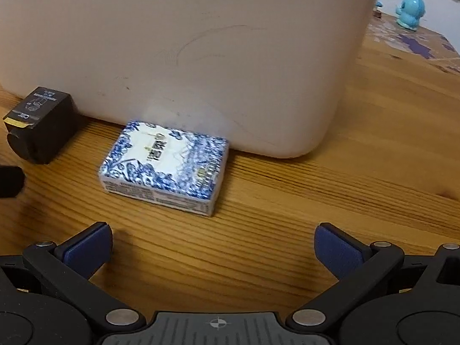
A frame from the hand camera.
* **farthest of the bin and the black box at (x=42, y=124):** black box
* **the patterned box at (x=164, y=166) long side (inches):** 2.6
